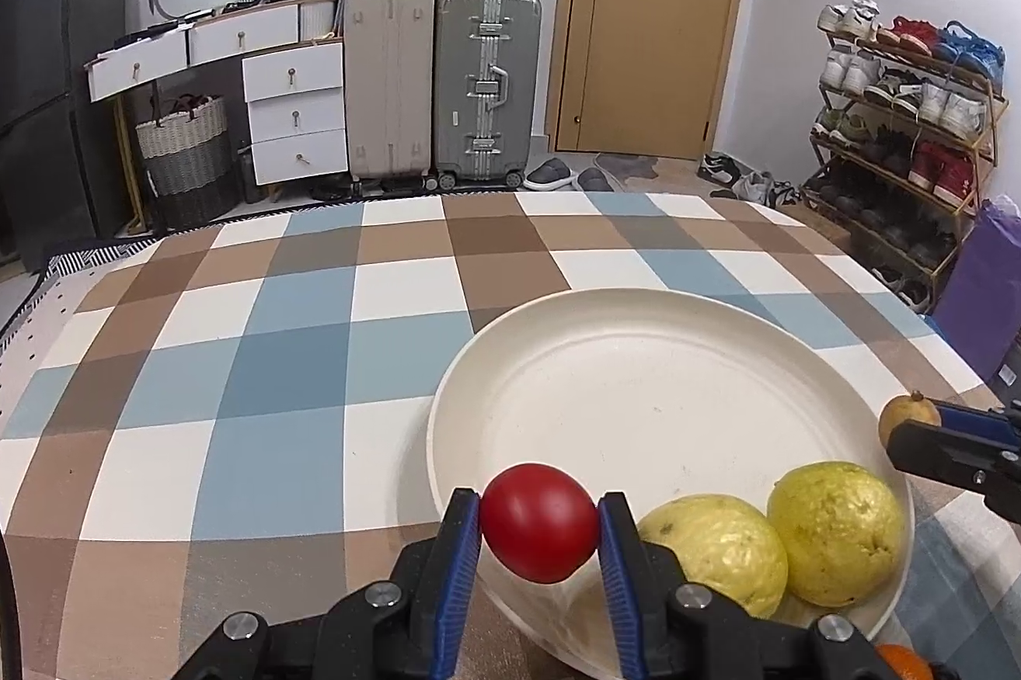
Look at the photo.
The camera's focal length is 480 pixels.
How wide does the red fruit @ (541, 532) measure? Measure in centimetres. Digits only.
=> 3.2
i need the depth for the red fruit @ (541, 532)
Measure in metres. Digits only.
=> 0.111
